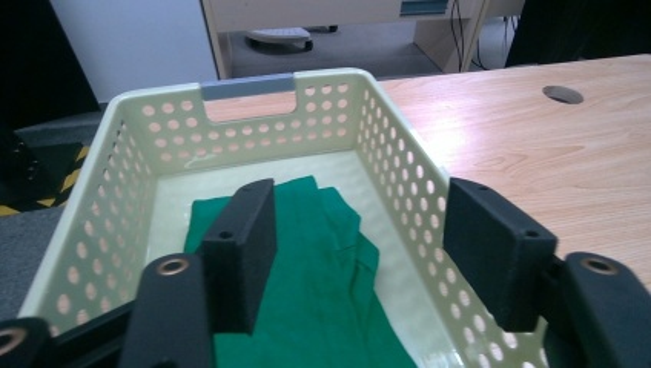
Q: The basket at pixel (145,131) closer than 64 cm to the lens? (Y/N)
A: Y.
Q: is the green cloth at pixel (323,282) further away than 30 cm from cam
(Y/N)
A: N.
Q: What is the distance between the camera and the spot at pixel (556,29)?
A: Seen from the camera, the spot at pixel (556,29) lies at a depth of 127.9 cm.
